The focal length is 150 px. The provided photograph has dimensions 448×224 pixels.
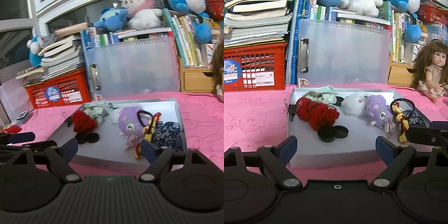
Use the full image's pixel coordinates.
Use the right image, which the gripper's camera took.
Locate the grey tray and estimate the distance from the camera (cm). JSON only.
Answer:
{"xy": [304, 146], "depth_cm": 25.0}

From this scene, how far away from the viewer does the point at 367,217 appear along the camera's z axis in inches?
1.69

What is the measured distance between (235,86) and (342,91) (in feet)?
1.082

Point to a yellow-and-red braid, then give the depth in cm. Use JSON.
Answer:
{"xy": [401, 119], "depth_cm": 29.8}

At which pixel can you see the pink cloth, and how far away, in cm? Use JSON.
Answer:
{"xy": [234, 119], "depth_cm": 28.5}

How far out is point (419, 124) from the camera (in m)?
0.289

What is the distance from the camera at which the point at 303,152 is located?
239mm

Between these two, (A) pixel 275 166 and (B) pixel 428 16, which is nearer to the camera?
(A) pixel 275 166

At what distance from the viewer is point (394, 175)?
0.065m

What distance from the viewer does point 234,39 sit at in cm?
31.5

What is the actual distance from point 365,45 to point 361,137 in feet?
1.046

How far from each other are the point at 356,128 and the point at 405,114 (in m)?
0.116

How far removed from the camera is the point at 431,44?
485mm

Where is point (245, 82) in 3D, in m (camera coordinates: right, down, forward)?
(-0.273, -0.083, 0.402)

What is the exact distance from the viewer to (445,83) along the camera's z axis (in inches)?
20.75

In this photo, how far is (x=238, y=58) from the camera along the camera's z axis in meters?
0.358

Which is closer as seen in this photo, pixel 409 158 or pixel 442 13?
pixel 409 158

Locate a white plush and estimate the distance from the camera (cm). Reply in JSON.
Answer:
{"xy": [355, 103], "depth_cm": 34.0}

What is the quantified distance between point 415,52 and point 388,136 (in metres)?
0.440

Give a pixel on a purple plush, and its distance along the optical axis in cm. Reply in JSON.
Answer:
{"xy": [377, 111], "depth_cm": 30.6}

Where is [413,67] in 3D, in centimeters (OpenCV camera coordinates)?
(32.1, -18.0, 55.9)

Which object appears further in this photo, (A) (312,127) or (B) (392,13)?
(B) (392,13)
